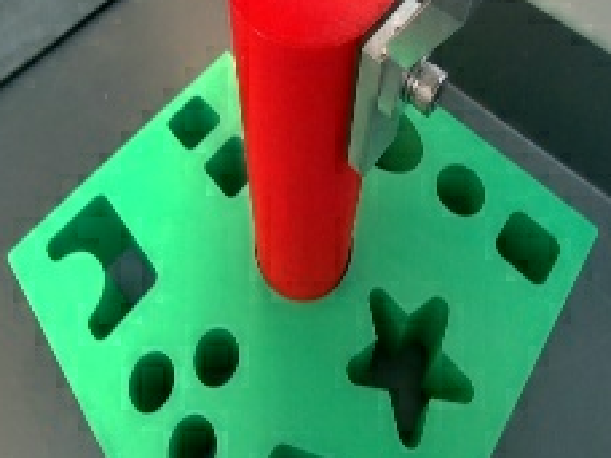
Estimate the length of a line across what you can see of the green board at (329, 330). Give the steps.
Actual size ~ 24.6 cm
Opposite edges: (66, 203), (507, 417)
Apparent size = sqrt((507 - 66)**2 + (417 - 203)**2) = 490 px
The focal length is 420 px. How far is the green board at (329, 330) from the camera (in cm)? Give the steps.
Depth = focal length * actual size / apparent size = 420 * 24.6 / 490 = 21.1 cm
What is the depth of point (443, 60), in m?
0.328
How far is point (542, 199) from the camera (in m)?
0.229
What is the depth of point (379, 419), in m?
0.184
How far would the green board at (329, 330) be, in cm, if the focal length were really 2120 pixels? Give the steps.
Depth = focal length * actual size / apparent size = 2120 * 24.6 / 490 = 106.4 cm
